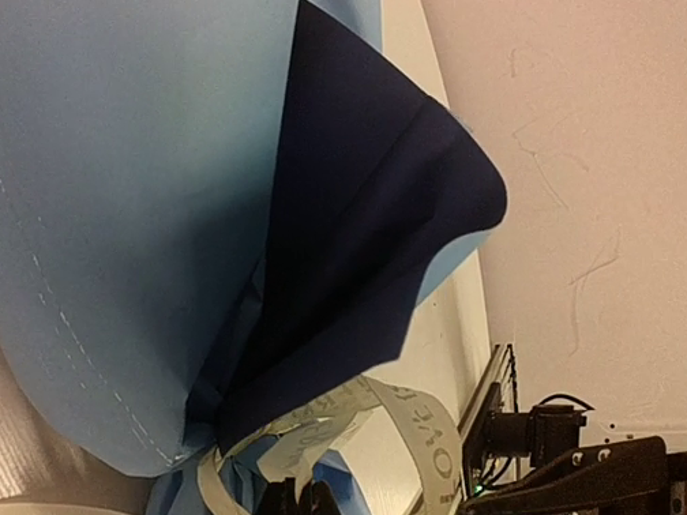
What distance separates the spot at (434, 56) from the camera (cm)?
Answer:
63 cm
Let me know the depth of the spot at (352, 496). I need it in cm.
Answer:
21 cm
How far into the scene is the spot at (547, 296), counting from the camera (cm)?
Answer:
70 cm
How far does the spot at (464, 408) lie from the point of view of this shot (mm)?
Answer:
572 mm
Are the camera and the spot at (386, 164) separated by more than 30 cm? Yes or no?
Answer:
no
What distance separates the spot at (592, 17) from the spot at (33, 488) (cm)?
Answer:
78 cm
